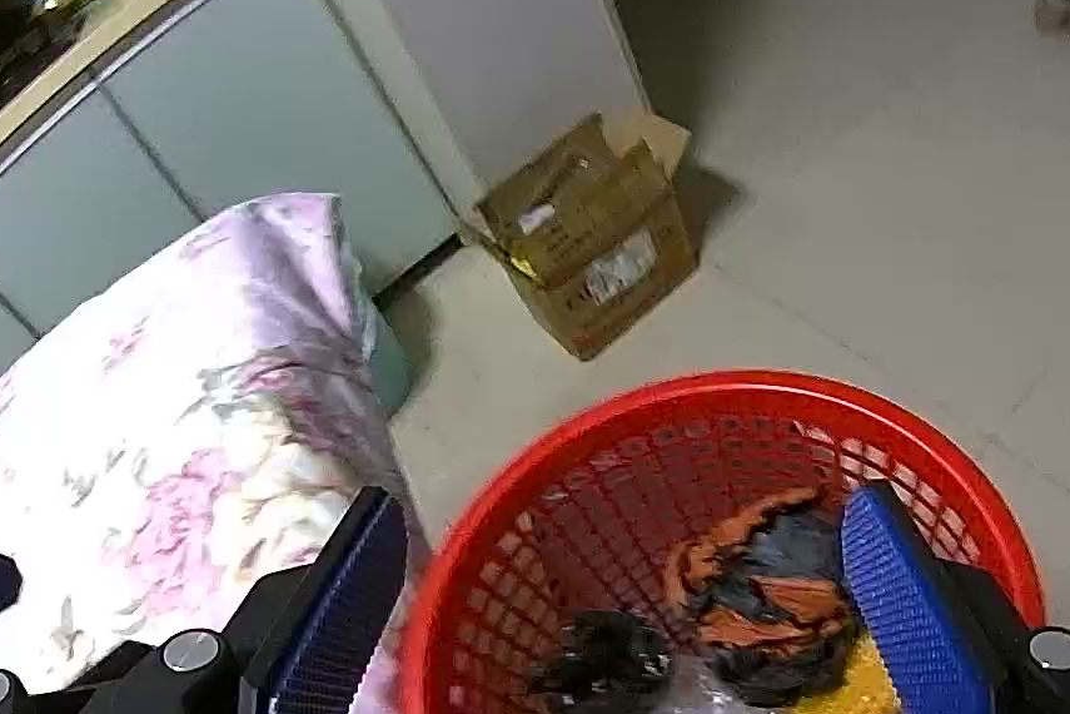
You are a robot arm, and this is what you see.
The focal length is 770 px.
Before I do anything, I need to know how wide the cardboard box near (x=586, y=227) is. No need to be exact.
33 centimetres
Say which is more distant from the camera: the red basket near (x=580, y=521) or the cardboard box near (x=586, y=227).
the cardboard box
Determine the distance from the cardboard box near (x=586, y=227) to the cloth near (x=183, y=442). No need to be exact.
81 centimetres
